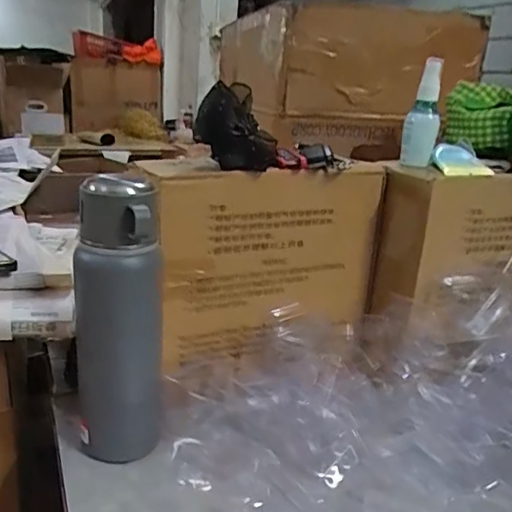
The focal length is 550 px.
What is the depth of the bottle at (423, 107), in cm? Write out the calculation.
Endpoints: (438, 57), (410, 167)
Real size ≈ 13.2 cm
Apparent size = √((438 - 410)² + (167 - 57)²) = 114 px
Distance = focal length × real size / apparent size = 550 × 13.2 / 114 = 63.7 cm
